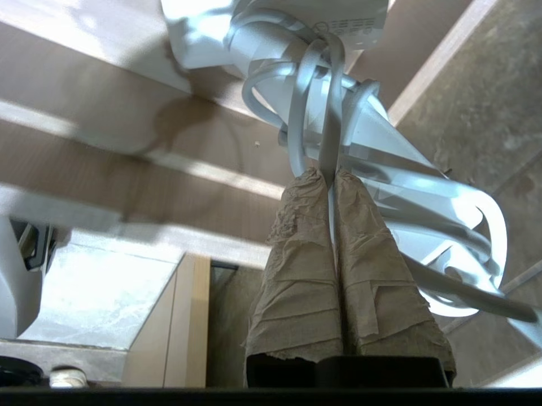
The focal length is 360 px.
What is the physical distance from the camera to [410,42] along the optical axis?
33.8cm

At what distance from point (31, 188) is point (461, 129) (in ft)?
1.386

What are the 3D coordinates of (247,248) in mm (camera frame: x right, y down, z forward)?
(-23, 43, 357)

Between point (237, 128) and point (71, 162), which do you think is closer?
point (71, 162)

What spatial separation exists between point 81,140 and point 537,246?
0.408 meters

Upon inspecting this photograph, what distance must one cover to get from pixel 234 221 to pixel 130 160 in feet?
0.361

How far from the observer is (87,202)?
11.87 inches

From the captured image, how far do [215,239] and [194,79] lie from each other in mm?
205

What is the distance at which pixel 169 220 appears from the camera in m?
0.328

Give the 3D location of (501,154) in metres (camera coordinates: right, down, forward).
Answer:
(0.231, -0.049, 0.347)

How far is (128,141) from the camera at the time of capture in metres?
0.355

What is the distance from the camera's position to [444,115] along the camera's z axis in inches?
16.83

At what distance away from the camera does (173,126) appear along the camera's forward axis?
0.397 m

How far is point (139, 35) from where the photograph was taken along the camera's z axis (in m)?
0.394

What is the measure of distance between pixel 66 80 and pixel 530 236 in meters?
0.454

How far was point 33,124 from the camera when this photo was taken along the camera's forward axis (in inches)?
12.58

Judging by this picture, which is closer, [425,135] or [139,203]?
[139,203]

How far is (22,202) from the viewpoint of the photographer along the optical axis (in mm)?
287

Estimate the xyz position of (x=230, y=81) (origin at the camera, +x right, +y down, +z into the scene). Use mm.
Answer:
(-49, -147, 441)

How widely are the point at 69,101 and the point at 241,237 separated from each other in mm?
203
